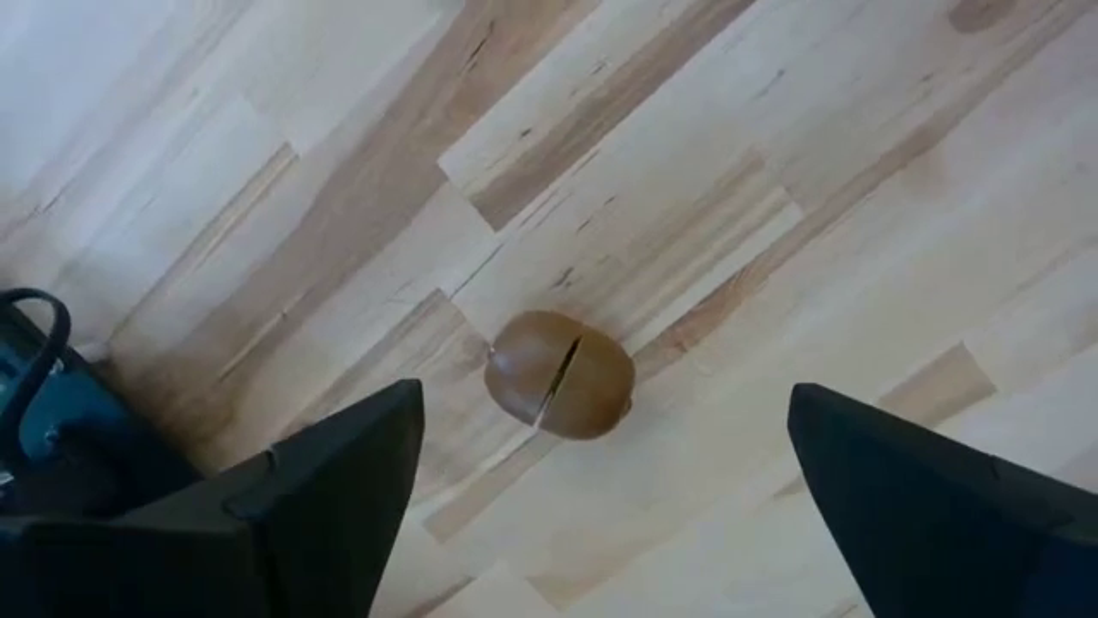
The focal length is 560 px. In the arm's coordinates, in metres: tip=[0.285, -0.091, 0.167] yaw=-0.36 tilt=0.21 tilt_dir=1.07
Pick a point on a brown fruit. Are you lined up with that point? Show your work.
Brown fruit: pixel (558, 371)
Where the gripper would land: (566, 305)
Offset right in the image ≈ -0.005 m
Offset up in the image ≈ -0.023 m
Image right, in the arm's axes = (cos(yaw), sin(yaw)) = (cos(-0.36), sin(-0.36)) = (0.936, -0.352)
Image up, in the arm's axes = (-sin(yaw), cos(yaw)) = (0.352, 0.936)
Move = offset right × image right + offset up × image up = -0.005 × (0.936, -0.352) + (-0.023) × (0.352, 0.936) = (-0.013, -0.020) m
Goal = tip + move = (0.285, -0.091) + (-0.013, -0.020) = (0.272, -0.111) m
Distance to move = √((-0.013)² + (-0.020)²) = 0.024 m
Lined up (within 0.02 m)? 0.024 ≥ 0.02, so no
